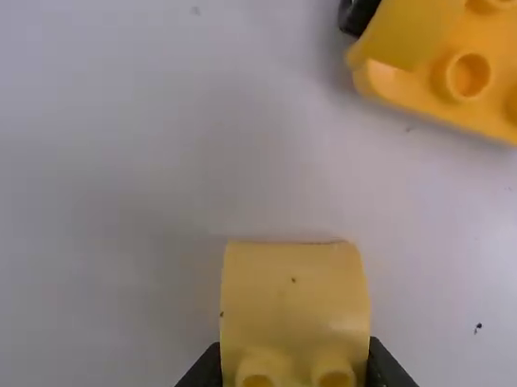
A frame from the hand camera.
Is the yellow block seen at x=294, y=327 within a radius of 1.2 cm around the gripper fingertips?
No.
